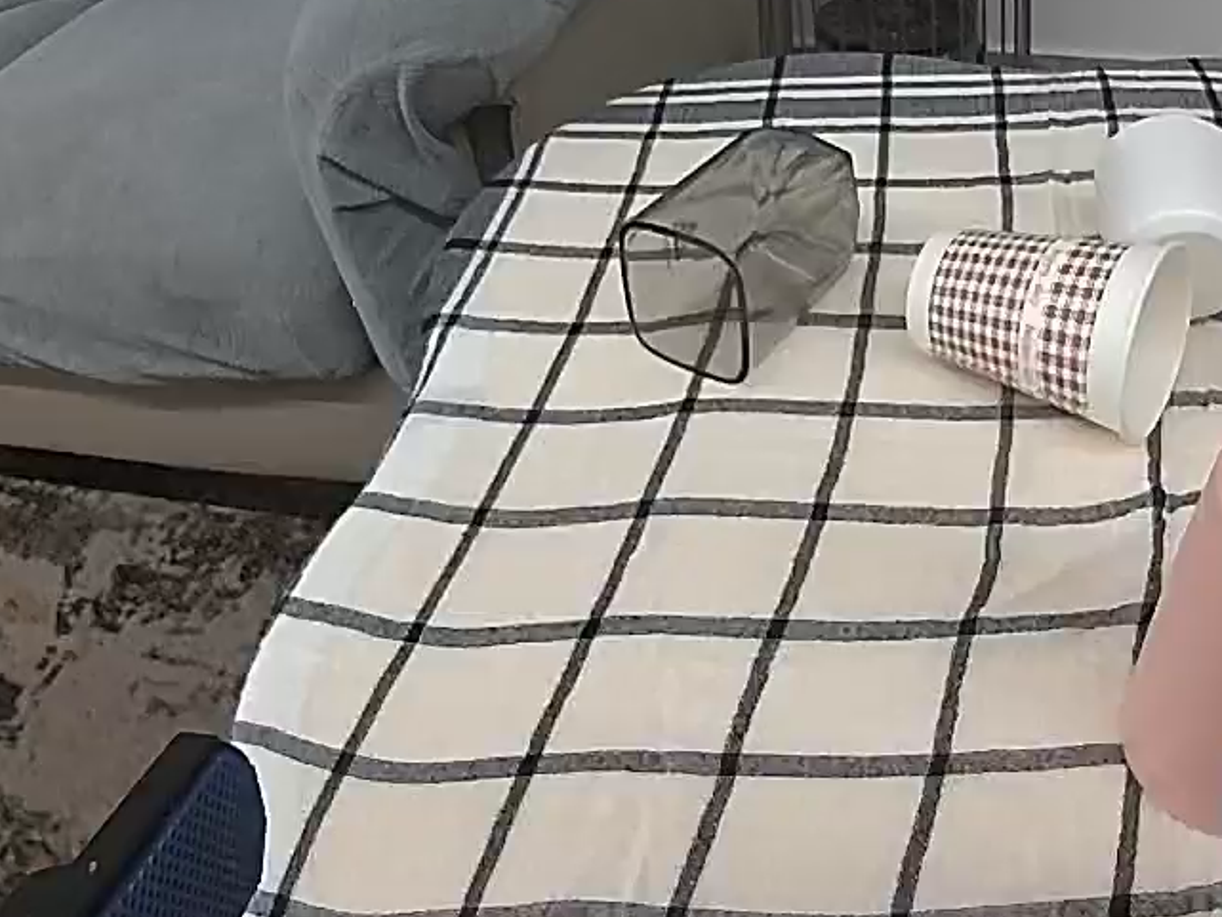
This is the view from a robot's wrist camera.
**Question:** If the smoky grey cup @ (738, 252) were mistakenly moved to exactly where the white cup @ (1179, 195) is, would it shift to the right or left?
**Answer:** Right.

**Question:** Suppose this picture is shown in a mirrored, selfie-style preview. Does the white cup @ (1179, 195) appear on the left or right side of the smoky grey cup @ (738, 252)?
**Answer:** Left.

